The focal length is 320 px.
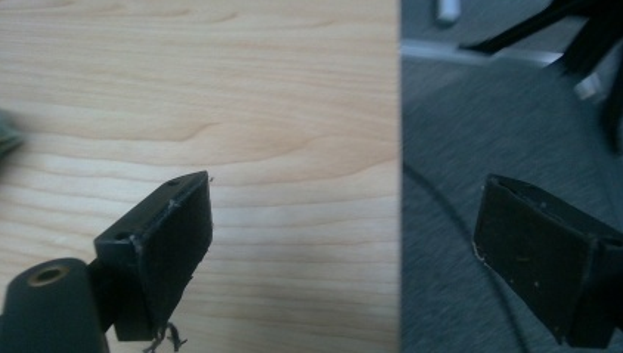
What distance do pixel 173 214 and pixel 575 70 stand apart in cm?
133.4

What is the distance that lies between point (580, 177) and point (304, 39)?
3.199 ft

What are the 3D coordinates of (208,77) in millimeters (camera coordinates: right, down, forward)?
(-57, -55, 178)

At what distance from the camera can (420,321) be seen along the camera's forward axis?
2.225 ft

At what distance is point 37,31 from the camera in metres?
0.203

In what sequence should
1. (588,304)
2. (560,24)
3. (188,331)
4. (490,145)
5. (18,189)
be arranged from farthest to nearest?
(560,24) > (490,145) > (18,189) > (188,331) > (588,304)

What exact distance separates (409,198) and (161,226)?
0.809 metres

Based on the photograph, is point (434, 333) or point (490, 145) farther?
point (490, 145)

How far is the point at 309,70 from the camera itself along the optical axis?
18.1 cm

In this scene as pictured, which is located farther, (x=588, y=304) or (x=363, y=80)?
(x=363, y=80)

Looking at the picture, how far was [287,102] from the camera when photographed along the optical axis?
167 millimetres

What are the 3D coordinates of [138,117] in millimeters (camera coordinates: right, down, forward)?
(-88, -30, 161)

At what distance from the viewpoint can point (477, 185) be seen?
33.25 inches

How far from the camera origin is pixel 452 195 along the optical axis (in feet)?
2.715

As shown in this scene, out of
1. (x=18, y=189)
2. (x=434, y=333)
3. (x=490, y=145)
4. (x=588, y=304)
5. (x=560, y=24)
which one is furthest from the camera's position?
(x=560, y=24)

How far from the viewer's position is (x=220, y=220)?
0.129 metres

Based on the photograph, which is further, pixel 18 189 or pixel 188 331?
pixel 18 189

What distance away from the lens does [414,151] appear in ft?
2.969

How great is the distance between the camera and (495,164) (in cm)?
87.6

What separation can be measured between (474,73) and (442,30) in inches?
9.79

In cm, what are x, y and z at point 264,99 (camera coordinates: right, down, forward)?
(-2.4, -4.0, 16.8)

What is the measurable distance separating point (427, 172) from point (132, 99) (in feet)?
2.654
